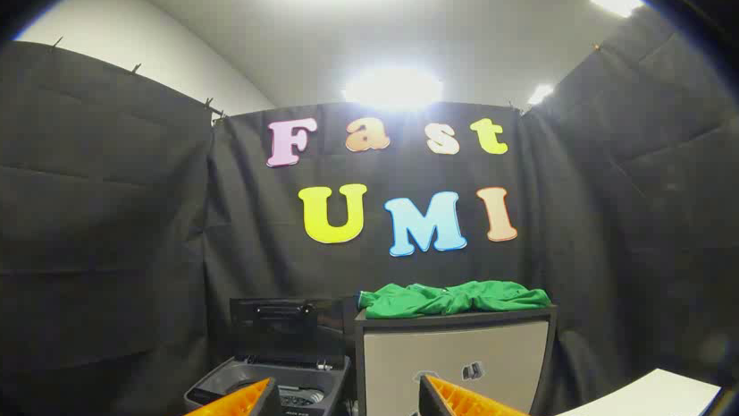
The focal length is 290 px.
Q1. How far back from the lens is the spot at pixel <357, 57>?
Options: 75 inches | 39 inches
A1. 75 inches

Q2. what is distance of the cabinet seen at <396, 391> to the camera
Options: 9 inches | 18 inches | 5 inches
A2. 18 inches

Q3. The spot at pixel <499, 229> — depth?
Options: 25 inches | 53 inches | 113 inches
A3. 53 inches

Q4. How far does the camera sit from the spot at pixel <203, 354>?
Options: 25 inches | 37 inches
A4. 37 inches

Q5. From the camera's point of view, is the spot at pixel <372, 205> more than 23 inches away?
Options: Yes | No
A5. Yes

Q6. Depth to the spot at pixel <248, 374>, please.
Options: 58 inches | 26 inches
A6. 26 inches

